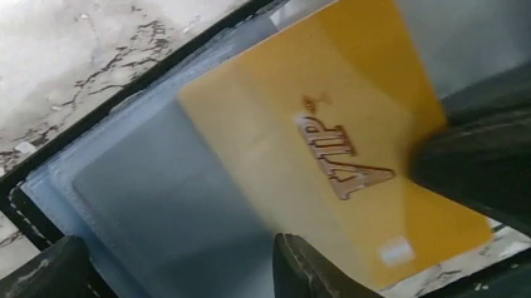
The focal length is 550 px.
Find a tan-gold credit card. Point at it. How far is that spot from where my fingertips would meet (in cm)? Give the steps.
Where the fingertips would meet: pixel (180, 246), depth ≈ 14.9 cm
Tan-gold credit card: pixel (314, 109), depth ≈ 13.4 cm
Forward = object depth - fingertip depth = 13.4 - 14.9 = -1.5 cm
Right of the fingertips ≈ 3.4 cm
Down from the fingertips ≈ -3.6 cm
Straight-line distance = √(forward² + right² + down²) = √((-1.5)² + 3.4² + (-3.6)²) = 5.2 cm
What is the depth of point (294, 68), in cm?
12.9
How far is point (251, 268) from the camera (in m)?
0.159
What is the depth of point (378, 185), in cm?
14.4
